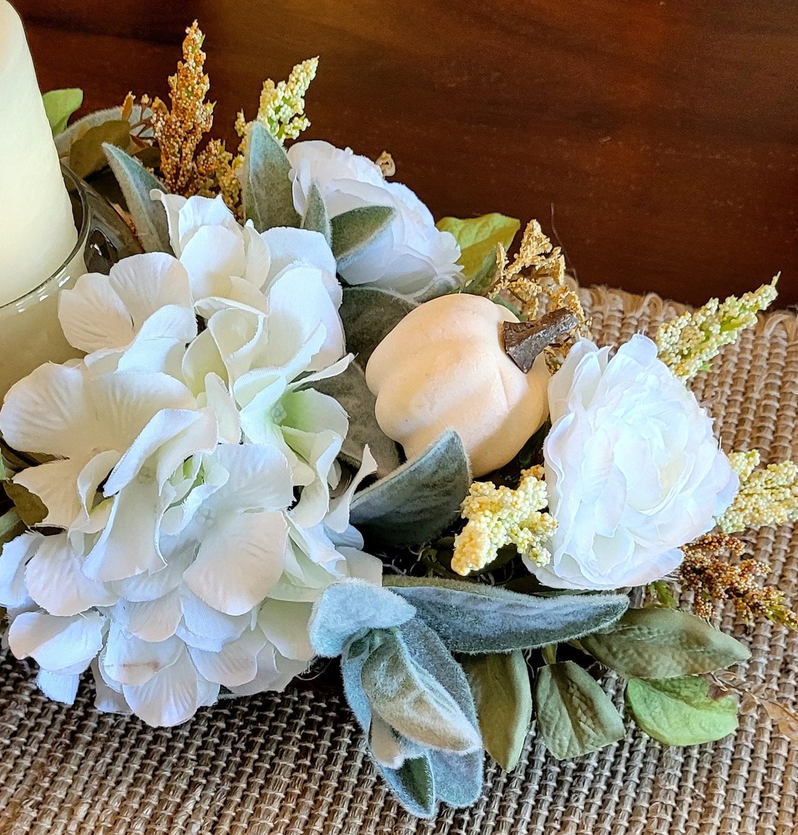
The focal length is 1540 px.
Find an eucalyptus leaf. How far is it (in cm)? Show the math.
Pixel: (503, 614)
Opposite edges: (385, 583), (613, 622)
Apparent span = sqrt((613 - 385)**2 + (622 - 583)**2) = 231 px
Actual span ~ 8.1 cm
Depth = focal length * actual span / apparent span = 1540 * 8.1 / 231 = 54.0 cm
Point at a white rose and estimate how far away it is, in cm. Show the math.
Pixel: (627, 467)
Opposite edges: (624, 585), (632, 337)
Apparent span = sqrt((632 - 624)**2 + (585 - 337)**2) = 248 px
Actual span ~ 8.4 cm
Depth = focal length * actual span / apparent span = 1540 * 8.4 / 248 = 52.2 cm
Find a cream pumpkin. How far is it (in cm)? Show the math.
Pixel: (458, 382)
Opposite edges: (386, 336), (534, 431)
Apparent span = sqrt((534 - 386)**2 + (431 - 336)**2) = 176 px
Actual span ~ 6.1 cm
Depth = focal length * actual span / apparent span = 1540 * 6.1 / 176 = 53.4 cm
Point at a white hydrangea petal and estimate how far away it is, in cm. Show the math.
Pixel: (239, 561)
Opposite edges: (205, 601), (280, 514)
Apparent span = sqrt((280 - 205)**2 + (601 - 514)**2) = 115 px
Actual span ~ 3.8 cm
Depth = focal length * actual span / apparent span = 1540 * 3.8 / 115 = 50.9 cm
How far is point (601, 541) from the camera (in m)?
0.52
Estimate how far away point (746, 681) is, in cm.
60.4
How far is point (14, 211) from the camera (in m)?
0.51
